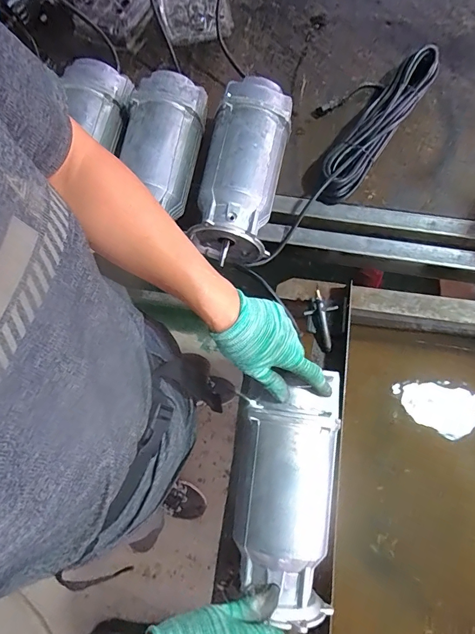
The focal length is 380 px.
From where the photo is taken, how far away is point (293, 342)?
45.4 centimetres

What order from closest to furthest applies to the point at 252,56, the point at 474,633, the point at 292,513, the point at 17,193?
the point at 17,193 < the point at 292,513 < the point at 474,633 < the point at 252,56

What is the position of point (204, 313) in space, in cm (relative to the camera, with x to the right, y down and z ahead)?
(-3.8, -0.4, 43.5)

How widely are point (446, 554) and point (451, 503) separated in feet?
0.288

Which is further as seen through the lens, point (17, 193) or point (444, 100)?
point (444, 100)

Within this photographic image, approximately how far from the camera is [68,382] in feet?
0.865

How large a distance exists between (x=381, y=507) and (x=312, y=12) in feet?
3.544

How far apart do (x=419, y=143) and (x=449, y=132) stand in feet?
0.225

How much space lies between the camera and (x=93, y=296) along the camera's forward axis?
28.2 cm

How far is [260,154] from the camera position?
60.7cm

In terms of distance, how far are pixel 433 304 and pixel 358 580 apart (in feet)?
1.729

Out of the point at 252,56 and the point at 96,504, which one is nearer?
the point at 96,504

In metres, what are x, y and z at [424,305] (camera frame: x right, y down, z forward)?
(0.314, -0.019, 0.637)

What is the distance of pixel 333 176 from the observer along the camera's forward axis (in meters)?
0.672

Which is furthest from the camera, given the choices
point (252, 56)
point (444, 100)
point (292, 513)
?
point (252, 56)

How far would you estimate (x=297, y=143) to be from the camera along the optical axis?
763 millimetres

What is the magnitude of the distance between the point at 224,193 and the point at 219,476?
1062 millimetres

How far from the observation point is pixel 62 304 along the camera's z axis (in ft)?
0.821

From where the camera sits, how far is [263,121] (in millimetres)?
612

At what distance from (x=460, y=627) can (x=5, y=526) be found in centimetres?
79.5

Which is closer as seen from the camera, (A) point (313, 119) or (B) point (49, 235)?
(B) point (49, 235)

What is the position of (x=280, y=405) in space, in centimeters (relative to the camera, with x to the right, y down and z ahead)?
(5.4, 11.2, 48.1)

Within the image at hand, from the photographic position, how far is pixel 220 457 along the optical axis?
4.447ft
